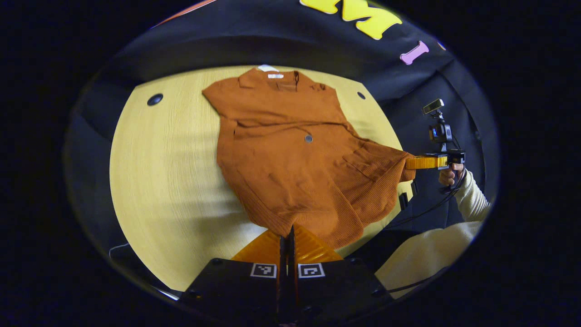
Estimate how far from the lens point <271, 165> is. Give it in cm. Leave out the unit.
29

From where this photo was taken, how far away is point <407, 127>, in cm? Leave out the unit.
86

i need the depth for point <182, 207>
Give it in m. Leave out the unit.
0.22

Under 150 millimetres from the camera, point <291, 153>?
No.

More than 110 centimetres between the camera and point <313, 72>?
No.

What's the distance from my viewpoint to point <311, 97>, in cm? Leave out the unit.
40

